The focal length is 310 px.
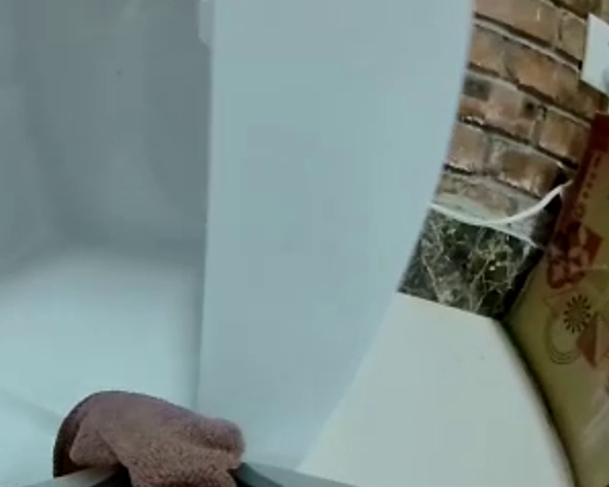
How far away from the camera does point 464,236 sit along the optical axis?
409 millimetres

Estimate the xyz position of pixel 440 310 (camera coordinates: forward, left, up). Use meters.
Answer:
(0.431, -0.188, -0.083)

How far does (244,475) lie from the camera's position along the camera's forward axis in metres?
0.074

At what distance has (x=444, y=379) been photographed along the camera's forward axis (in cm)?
30.6

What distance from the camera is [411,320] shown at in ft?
1.288

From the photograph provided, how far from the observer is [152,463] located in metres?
0.067

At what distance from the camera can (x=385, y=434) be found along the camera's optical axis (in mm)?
230

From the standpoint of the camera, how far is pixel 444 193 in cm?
41.5

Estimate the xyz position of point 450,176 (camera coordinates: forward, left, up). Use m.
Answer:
(0.407, -0.184, 0.085)

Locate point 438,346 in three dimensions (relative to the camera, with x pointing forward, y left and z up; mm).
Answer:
(355, -159, -110)

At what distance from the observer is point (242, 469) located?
77 mm

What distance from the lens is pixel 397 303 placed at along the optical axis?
41.8 cm
